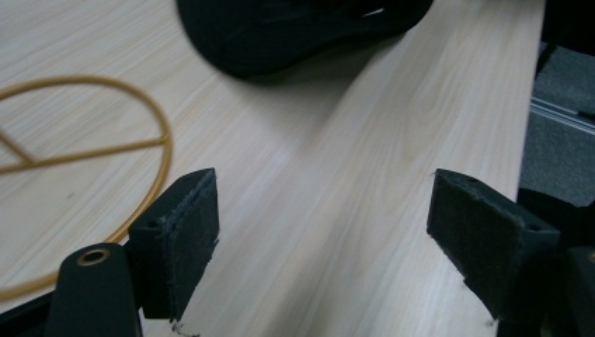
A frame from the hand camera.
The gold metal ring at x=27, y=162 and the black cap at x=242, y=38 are 170 mm apart.
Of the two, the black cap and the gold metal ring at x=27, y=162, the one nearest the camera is the gold metal ring.
